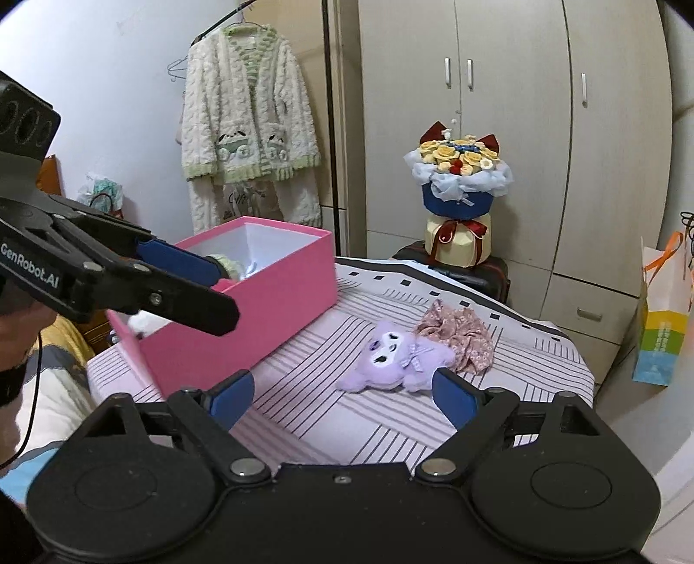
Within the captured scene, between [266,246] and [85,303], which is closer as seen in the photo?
[85,303]

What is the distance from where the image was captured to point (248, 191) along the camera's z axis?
63.89 inches

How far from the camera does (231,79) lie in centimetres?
91.4

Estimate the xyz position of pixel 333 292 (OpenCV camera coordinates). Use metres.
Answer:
(-0.014, -0.016, 0.468)

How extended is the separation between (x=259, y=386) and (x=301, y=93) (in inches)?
46.52

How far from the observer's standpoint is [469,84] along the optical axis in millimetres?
767

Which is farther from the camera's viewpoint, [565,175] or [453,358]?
[565,175]

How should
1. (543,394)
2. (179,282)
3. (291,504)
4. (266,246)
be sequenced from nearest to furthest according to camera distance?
(291,504) < (179,282) < (543,394) < (266,246)

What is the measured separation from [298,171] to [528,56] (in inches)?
39.43

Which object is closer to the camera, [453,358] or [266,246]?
[453,358]

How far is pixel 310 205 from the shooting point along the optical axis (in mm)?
1407

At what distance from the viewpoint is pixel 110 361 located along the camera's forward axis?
1.251 ft

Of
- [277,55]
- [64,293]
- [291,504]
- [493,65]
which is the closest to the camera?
[291,504]

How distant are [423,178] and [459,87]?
0.390 meters

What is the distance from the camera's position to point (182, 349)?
28.5 cm

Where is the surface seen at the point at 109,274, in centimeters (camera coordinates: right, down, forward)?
(-8.2, -1.0, 9.2)

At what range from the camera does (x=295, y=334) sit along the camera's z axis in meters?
0.432

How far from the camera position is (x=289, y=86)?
1057mm

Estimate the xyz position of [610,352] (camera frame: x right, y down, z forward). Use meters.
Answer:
(0.945, 0.171, 0.855)

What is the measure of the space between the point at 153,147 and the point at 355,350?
1.574m

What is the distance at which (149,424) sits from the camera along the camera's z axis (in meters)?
0.075

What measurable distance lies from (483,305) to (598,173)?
0.652m

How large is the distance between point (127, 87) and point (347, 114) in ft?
3.613
